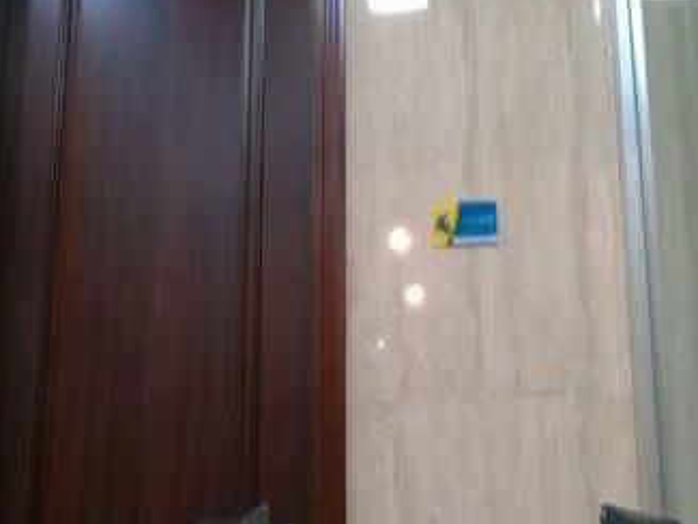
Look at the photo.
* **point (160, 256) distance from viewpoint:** 1.38 meters
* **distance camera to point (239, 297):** 1.34 meters
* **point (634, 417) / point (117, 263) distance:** 0.97 meters
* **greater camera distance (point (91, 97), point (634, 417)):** point (91, 97)
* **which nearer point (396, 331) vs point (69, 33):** point (396, 331)
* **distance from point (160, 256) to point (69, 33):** 0.41 meters
